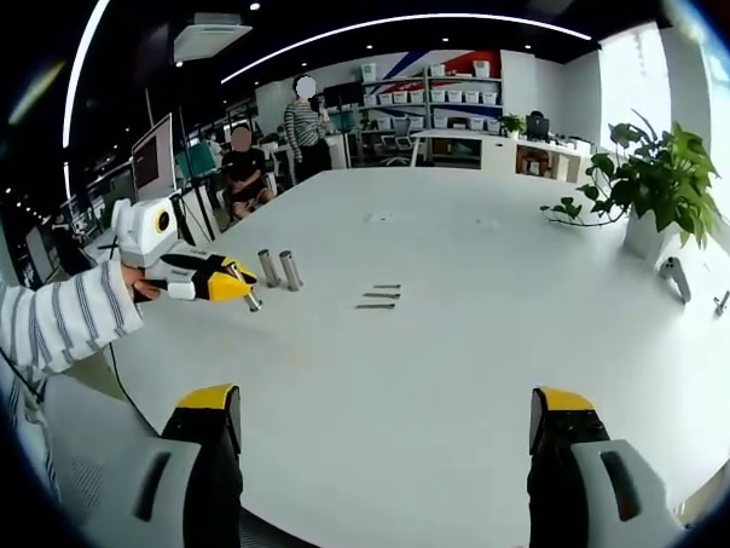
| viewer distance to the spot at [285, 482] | 167 mm |
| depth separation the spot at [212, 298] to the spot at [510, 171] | 2091 mm |
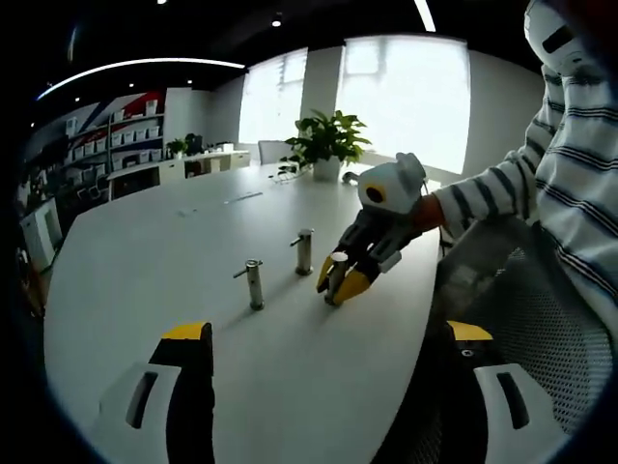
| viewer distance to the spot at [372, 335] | 206 mm |
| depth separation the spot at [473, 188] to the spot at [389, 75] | 1700 mm |
